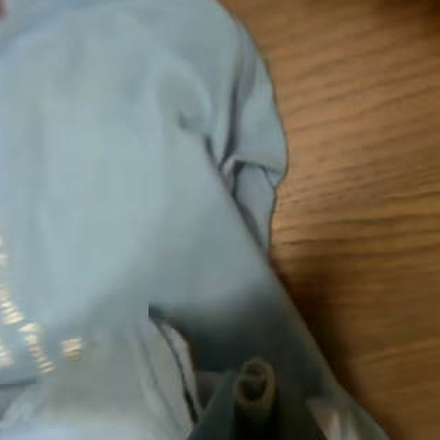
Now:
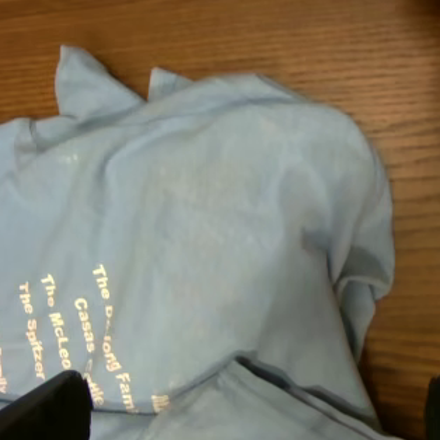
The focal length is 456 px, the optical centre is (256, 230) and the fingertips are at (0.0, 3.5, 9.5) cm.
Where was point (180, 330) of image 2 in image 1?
[78, 259]
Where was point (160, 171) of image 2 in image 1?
[22, 87]
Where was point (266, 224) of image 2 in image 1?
[145, 122]
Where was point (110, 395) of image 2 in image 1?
[16, 352]
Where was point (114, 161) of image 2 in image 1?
out of view
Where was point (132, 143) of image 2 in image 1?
out of view
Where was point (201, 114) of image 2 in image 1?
[53, 18]
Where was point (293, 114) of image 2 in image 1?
[147, 0]
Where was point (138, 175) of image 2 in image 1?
out of view
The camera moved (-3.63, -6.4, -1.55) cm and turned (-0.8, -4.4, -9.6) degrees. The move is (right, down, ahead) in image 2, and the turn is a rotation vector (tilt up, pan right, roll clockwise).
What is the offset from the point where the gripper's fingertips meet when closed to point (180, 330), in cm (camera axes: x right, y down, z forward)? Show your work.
In image 1: (78, 259)
Lens distortion: small
With the camera's turn undone = (78, 259) rotated by (0.8, 4.4, 9.6) degrees = (115, 226)
Shift in y = 226 - 330 = -104 px
Pixels from centre = 226 - 230 = -4 px
Depth = (focal length * move down - pixels from centre * move ahead) / shift = (456 * (-6.4) - (-4) * (-1.55)) / (-104) = (-2918.4 - 6.2) / (-104) = -2924.6 / (-104) = 28.1 cm
Right of the camera = (x - centre x) * depth / focal length = (180 - 256) * 28.1 / 456 = -4.7 cm
Down from the camera = (y - centre y) * depth / focal length = (330 - 230) * 28.1 / 456 = 6.2 cm
From the fingertips = (right, down, depth) - fingertips = (-4.7, 6.2, 28.1) - (0.0, 3.5, 9.5) = (-4.7, 2.7, 18.6) cm
Between the fingers? no
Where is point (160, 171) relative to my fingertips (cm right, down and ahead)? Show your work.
In image 1: (22, 87)
Lens distortion: small
With the camera's turn undone = (22, 87) rotated by (0.8, 4.4, 9.6) degrees = (90, 52)
Shift in y = 52 - 171 = -119 px
Pixels from centre = 52 - 230 = -178 px
Depth = (focal length * move down - pixels from centre * move ahead) / shift = (456 * (-6.4) - (-178) * (-1.55)) / (-119) = (-2918.4 - 275.9) / (-119) = -3194.3 / (-119) = 26.8 cm
Right of the camera = (x - centre x) * depth / focal length = (160 - 256) * 26.8 / 456 = -5.6 cm
Down from the camera = (y - centre y) * depth / focal length = (171 - 230) * 26.8 / 456 = -3.5 cm
From the fingertips = (right, down, depth) - fingertips = (-5.6, -3.5, 26.8) - (0.0, 3.5, 9.5) = (-5.6, -7.0, 17.3) cm
Between the fingers? no
